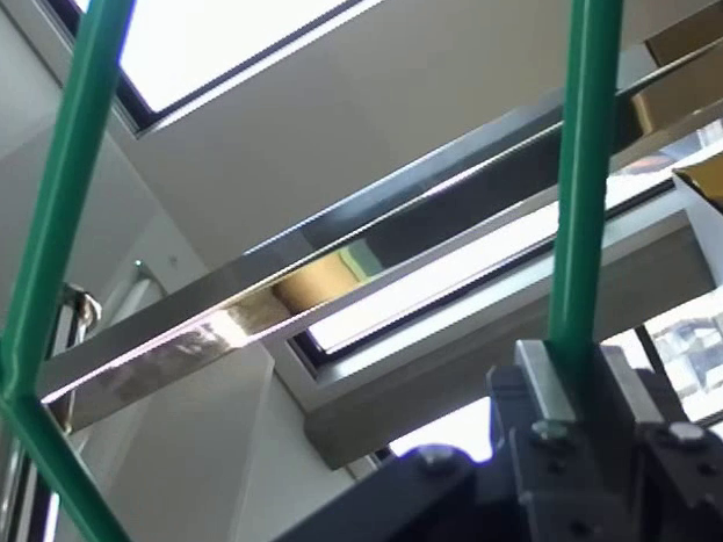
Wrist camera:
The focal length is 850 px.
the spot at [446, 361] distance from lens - 4.196 m.
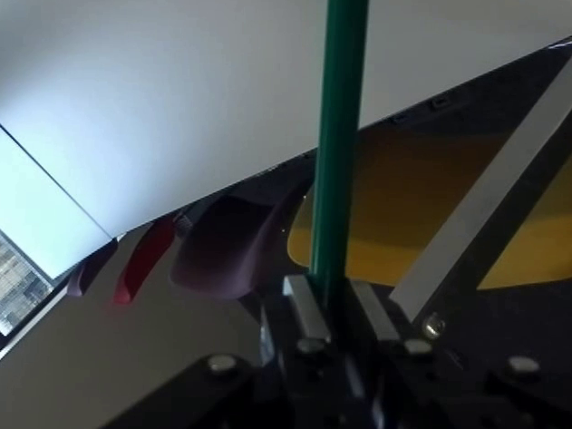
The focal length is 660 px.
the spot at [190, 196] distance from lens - 1.174 m.
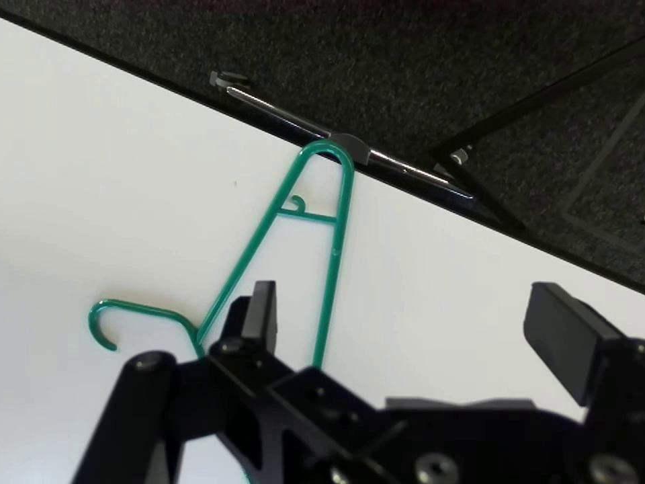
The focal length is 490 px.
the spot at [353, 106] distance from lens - 1.085 m.
